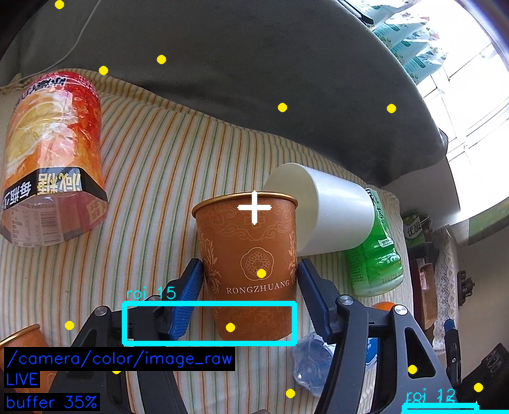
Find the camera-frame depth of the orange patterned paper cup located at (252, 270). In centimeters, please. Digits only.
9.6
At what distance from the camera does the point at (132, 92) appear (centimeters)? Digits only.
16.4
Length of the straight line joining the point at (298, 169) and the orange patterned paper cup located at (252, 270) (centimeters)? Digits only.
8.0
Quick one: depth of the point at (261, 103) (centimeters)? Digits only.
22.9
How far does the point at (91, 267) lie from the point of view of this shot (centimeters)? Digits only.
9.9
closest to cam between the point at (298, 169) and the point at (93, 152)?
point at (93, 152)
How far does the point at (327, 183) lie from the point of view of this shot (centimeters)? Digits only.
13.1
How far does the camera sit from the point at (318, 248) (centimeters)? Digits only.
13.8
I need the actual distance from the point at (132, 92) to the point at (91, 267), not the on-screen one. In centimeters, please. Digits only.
19.0
